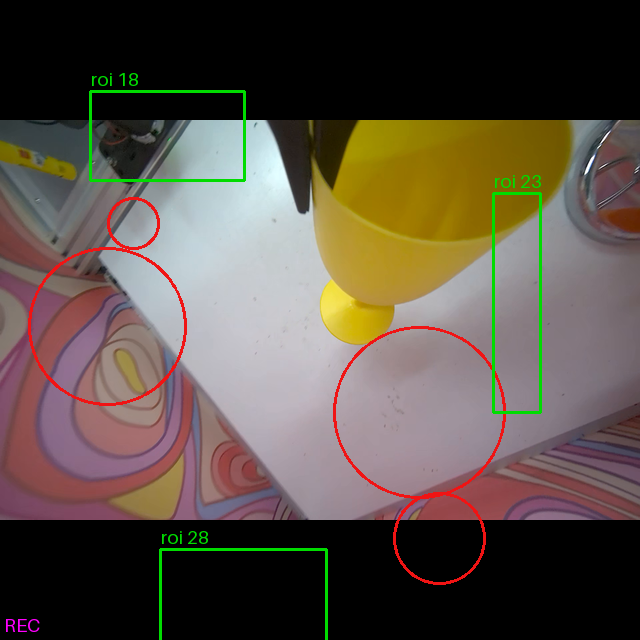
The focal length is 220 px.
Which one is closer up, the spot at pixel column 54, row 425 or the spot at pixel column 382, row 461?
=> spot at pixel column 54, row 425
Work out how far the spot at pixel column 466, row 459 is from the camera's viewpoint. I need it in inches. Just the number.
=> 15.3
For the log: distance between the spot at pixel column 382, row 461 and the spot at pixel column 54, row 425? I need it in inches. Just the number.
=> 20.2
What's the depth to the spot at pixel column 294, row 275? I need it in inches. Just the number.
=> 14.4
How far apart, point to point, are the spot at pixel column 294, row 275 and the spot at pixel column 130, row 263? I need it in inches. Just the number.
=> 12.5
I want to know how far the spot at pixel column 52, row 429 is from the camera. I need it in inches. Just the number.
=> 12.1
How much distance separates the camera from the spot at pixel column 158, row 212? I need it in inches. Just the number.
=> 15.2
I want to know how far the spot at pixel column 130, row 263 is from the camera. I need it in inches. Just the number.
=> 16.5
